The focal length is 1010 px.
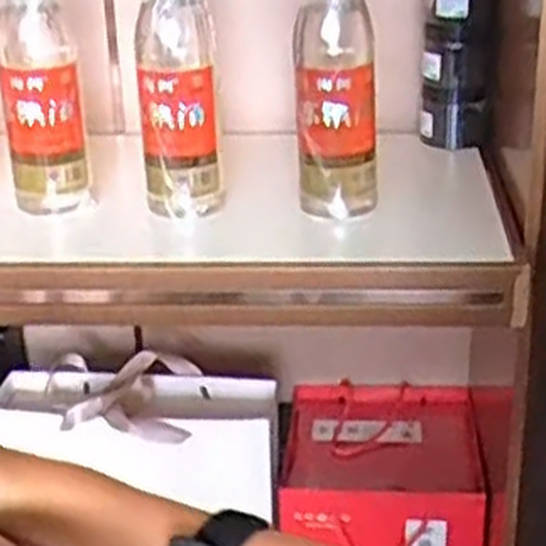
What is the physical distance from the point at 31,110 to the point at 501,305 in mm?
417

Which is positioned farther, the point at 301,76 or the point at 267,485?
the point at 267,485

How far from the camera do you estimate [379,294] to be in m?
0.786

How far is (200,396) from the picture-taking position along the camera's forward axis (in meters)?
1.094

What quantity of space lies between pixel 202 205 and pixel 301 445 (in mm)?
377

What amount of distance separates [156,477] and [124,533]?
60.1cm

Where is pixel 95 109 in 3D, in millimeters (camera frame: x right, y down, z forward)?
(-193, -179, 1101)

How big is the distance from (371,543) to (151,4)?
1.932 feet

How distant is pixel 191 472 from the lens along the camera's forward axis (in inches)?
40.19

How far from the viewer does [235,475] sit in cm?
102.0

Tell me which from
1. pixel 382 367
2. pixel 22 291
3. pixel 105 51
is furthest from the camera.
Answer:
pixel 382 367

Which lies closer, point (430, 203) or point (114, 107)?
point (430, 203)

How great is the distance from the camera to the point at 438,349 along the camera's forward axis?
47.01 inches

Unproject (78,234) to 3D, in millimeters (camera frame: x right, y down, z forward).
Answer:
(-173, -35, 907)

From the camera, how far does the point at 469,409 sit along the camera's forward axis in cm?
119.3

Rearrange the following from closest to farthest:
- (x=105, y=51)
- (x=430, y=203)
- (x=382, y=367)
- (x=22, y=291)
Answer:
(x=22, y=291), (x=430, y=203), (x=105, y=51), (x=382, y=367)

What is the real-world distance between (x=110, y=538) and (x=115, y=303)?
38.3 centimetres

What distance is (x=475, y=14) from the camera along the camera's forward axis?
3.225 ft

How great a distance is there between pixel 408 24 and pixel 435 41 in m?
0.032

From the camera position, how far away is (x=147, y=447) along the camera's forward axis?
1.014m

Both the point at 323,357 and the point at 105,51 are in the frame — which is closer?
the point at 105,51

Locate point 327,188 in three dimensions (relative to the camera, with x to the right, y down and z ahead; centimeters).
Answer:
(4.6, -7.1, 84.6)

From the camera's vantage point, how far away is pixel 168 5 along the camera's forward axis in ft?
2.625
